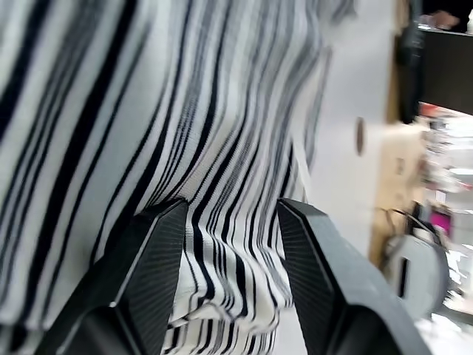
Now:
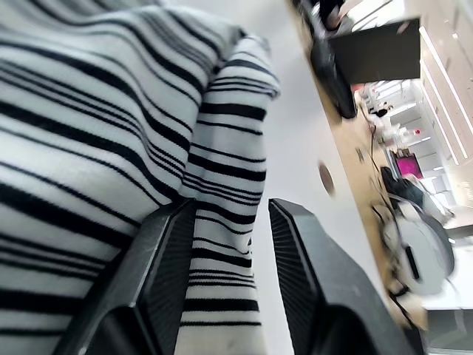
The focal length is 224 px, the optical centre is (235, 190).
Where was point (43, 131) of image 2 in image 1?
out of view
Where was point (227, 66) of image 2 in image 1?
out of view
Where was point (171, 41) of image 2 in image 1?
out of view
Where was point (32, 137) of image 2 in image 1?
out of view
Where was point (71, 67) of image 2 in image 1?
out of view
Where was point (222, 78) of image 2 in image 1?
out of view
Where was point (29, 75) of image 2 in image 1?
out of view
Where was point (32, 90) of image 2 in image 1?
out of view
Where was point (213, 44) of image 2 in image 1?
out of view
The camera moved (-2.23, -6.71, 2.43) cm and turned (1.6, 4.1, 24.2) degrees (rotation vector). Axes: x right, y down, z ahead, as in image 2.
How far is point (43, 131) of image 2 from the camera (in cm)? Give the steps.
Match in image 1: out of view, so can't triangulate
Depth by eye ≈ 6.2 cm
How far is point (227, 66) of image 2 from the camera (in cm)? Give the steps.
Match in image 1: out of view, so can't triangulate
Depth by eye ≈ 10.3 cm
